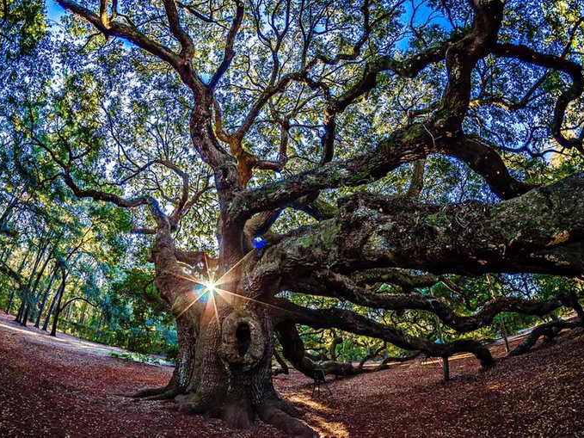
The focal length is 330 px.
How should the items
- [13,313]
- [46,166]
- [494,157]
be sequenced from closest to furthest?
[494,157], [46,166], [13,313]

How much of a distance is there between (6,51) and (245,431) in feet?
30.9

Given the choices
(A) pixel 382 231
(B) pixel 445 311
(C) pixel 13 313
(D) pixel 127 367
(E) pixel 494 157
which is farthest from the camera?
(C) pixel 13 313

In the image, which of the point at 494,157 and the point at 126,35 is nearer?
the point at 494,157

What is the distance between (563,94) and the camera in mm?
6677

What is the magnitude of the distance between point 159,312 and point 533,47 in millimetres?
18163

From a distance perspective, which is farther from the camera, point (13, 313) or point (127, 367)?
point (13, 313)

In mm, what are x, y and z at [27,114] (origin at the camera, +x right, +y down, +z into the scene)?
(-7883, -3095, 9579)

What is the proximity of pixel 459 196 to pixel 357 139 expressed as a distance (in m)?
3.81

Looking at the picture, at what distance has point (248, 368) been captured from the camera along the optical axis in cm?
616

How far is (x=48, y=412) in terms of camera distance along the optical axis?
4.80m

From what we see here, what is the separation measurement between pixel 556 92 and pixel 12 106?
14.2 metres

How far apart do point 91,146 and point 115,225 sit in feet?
11.9

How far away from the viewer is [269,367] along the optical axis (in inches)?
276

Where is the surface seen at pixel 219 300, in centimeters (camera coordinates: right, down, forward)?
(-165, 187, 746)

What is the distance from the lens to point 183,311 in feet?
26.2

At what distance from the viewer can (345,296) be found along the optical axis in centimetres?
685

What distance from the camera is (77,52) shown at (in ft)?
31.3

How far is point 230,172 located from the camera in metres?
7.90

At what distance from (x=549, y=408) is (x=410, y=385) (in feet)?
22.1

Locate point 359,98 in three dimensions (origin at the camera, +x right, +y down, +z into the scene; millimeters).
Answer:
(1992, -3543, 9705)

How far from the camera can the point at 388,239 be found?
4575 millimetres

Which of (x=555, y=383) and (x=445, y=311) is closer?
(x=555, y=383)
